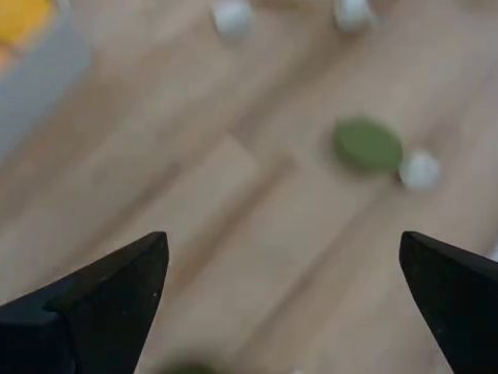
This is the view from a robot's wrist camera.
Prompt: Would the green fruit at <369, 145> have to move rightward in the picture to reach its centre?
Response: No.

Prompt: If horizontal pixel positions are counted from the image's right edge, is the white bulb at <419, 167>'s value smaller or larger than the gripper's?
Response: Smaller.

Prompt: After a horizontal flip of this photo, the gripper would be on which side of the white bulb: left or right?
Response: Right.

